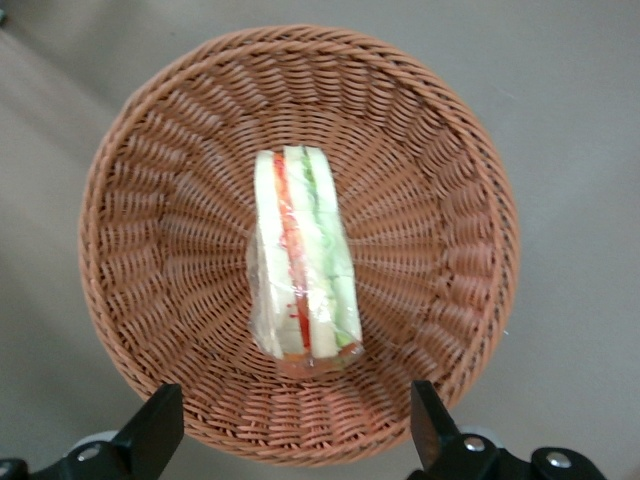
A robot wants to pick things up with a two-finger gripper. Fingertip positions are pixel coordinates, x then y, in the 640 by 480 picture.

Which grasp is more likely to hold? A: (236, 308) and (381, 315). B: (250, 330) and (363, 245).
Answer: A

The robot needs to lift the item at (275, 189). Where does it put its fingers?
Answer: [[236, 295], [377, 282]]

